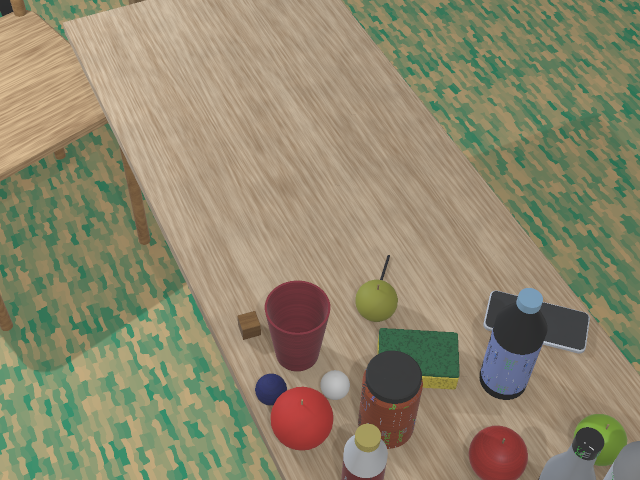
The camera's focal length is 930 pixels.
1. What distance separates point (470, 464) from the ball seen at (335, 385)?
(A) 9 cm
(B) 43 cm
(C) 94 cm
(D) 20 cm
D
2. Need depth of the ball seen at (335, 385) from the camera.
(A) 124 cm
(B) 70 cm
A
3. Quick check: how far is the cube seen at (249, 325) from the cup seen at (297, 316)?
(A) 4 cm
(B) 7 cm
B
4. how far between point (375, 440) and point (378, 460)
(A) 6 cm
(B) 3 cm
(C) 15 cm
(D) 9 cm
B
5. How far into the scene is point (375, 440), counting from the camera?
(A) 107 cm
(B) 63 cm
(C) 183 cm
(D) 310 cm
A
